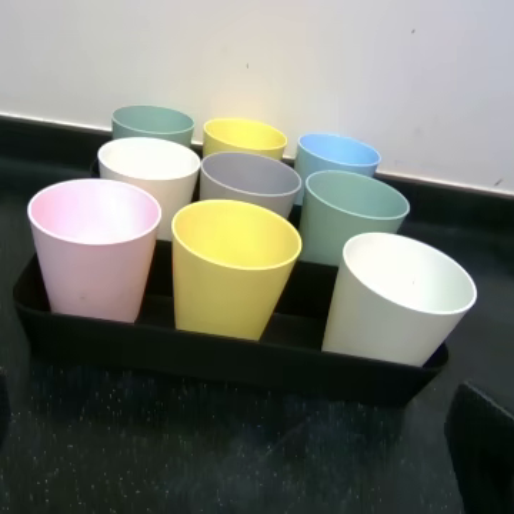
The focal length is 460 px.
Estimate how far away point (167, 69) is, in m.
0.443
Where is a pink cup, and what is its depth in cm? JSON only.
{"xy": [96, 249], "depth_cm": 24.2}
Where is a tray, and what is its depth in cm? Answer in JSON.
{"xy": [229, 359], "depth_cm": 27.2}
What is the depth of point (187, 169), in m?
0.352
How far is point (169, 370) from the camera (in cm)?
28.4
